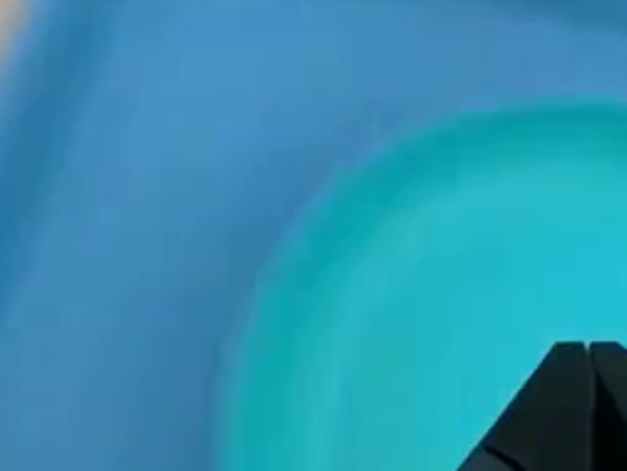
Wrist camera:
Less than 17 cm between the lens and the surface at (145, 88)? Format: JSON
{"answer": false}
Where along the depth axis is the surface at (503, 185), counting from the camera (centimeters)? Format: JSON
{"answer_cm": 27.0}
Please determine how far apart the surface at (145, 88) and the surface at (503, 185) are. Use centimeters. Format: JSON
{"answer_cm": 13.2}
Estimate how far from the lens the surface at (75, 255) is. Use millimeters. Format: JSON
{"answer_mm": 266}
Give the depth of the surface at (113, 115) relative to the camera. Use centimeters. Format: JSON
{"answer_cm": 29.8}
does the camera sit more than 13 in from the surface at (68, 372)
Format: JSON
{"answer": false}
